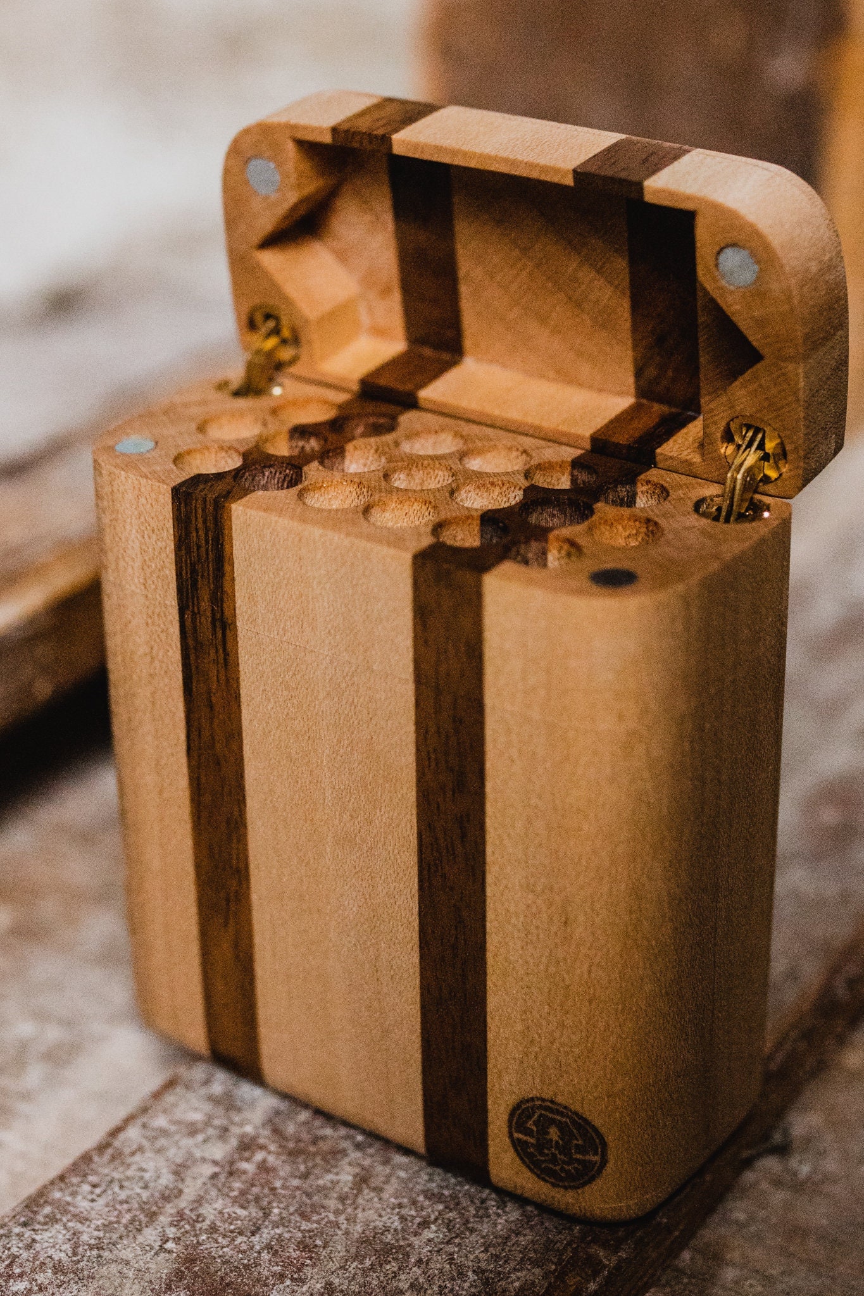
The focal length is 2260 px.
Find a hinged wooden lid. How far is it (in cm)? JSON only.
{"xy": [545, 278], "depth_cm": 28.9}
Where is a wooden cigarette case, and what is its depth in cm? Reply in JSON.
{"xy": [477, 636], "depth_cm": 25.5}
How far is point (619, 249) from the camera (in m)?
0.280
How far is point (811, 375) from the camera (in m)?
0.262
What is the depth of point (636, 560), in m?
0.254
